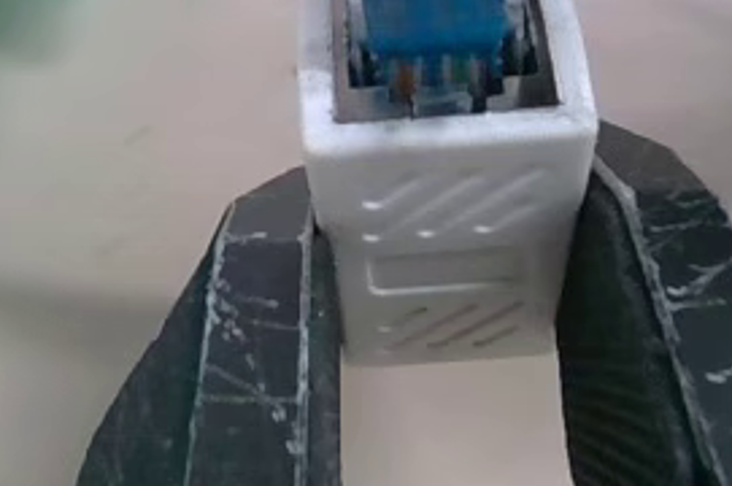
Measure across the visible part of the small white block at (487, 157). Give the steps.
Physical span ≈ 2.1 cm
Endpoints: (309, 177), (591, 146)
Apparent span = √((591 - 309)² + (177 - 146)²) = 284 px
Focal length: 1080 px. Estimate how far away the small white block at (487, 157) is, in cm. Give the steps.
Distance from the camera = focal length · physical span / apparent span = 1080 · 2.1 / 284 = 8.0 cm
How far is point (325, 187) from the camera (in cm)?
8.0
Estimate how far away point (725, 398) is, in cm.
6.2
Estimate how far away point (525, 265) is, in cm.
8.6
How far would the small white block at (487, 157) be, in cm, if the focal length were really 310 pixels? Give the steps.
Distance from the camera = focal length · physical span / apparent span = 310 · 2.1 / 284 = 2.3 cm
